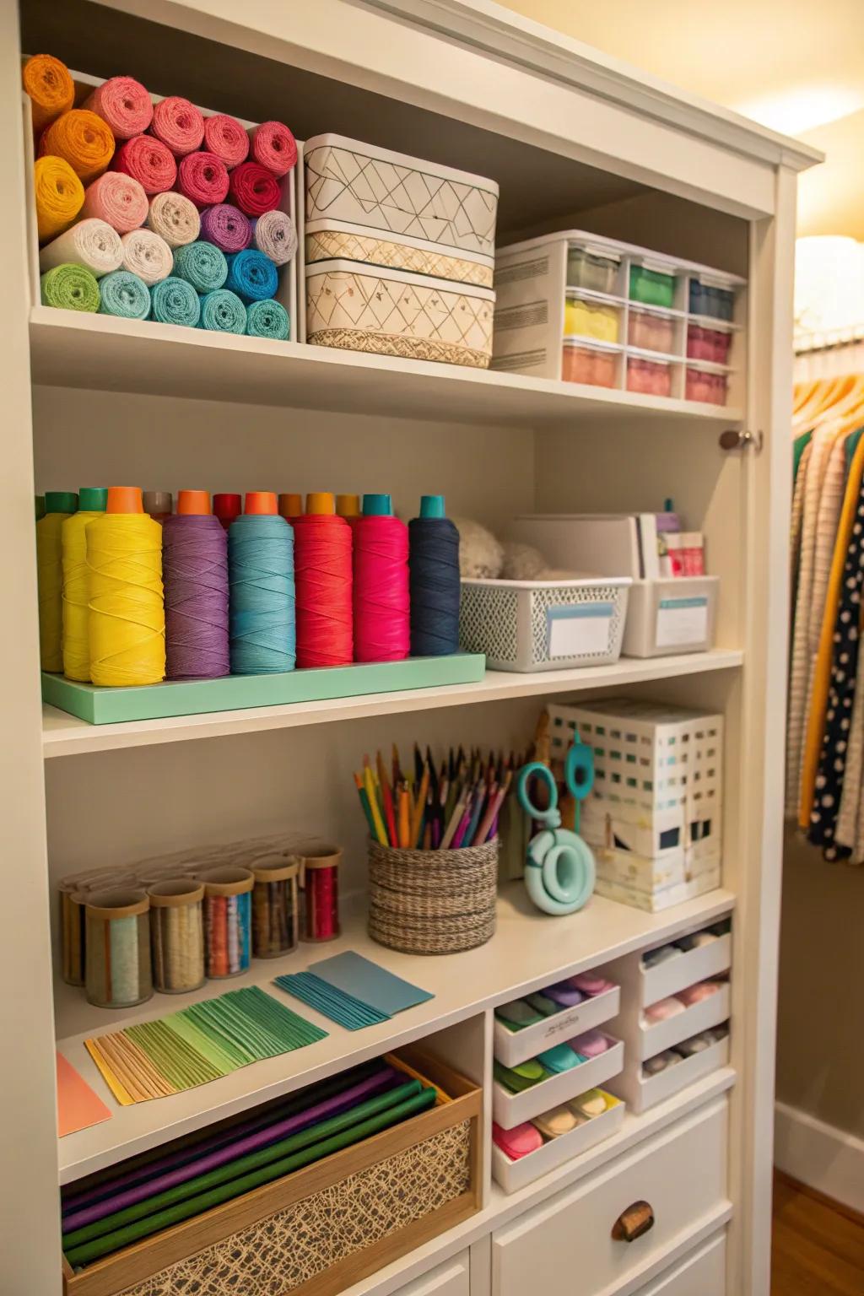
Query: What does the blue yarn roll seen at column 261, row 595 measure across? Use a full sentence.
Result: The estimated width of the blue yarn roll seen at column 261, row 595 is 0.2 ft.
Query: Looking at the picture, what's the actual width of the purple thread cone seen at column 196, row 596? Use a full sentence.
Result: The purple thread cone seen at column 196, row 596 measures 0.2 ft across.
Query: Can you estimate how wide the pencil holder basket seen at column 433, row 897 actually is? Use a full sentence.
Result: The breadth of the pencil holder basket seen at column 433, row 897 is about 0.4 ft.
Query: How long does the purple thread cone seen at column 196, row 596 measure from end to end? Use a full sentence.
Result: Judging from the image, the purple thread cone seen at column 196, row 596 is about 0.5 ft long.
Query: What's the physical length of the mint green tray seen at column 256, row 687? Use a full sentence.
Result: Tip to tip, the mint green tray seen at column 256, row 687 measures about 1.3 ft.
